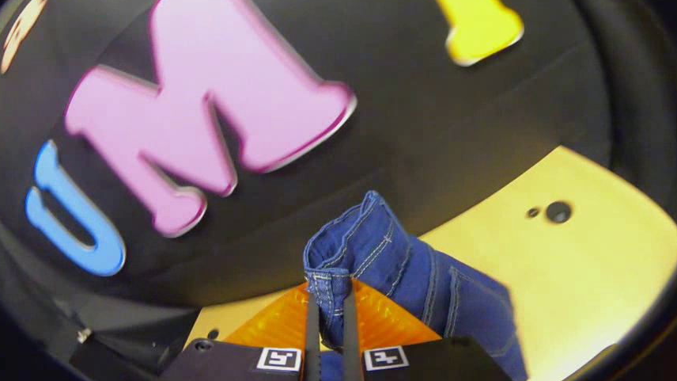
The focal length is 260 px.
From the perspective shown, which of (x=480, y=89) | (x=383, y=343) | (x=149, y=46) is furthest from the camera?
(x=480, y=89)

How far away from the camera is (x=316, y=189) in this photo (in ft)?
1.19

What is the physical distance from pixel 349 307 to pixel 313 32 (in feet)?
0.97

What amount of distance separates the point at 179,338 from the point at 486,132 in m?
0.98

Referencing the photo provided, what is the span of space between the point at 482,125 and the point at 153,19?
506 millimetres

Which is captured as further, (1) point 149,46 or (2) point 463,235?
(2) point 463,235

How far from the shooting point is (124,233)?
34.4 centimetres

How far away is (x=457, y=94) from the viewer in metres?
0.30

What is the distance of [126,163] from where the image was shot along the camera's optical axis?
28.2cm

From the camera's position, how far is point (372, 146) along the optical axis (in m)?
0.33

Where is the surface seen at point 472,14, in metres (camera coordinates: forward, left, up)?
(0.230, -0.193, 0.265)

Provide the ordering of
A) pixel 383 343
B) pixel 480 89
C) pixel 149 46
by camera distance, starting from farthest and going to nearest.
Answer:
pixel 480 89
pixel 149 46
pixel 383 343

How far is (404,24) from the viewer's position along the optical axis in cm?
24.1

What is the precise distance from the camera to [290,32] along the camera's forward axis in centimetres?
23.0

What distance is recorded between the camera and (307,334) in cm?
8.2

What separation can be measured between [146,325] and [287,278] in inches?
20.67

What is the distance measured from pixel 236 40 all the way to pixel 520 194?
1.660 feet

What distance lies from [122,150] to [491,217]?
60.2cm

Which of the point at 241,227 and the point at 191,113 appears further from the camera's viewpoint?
the point at 241,227

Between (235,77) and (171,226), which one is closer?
(235,77)

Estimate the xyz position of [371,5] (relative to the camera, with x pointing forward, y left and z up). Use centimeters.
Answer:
(22.3, -4.4, 24.4)

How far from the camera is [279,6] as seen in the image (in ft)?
0.69

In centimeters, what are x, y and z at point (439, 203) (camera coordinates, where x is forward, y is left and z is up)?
(40.7, -17.2, -2.9)
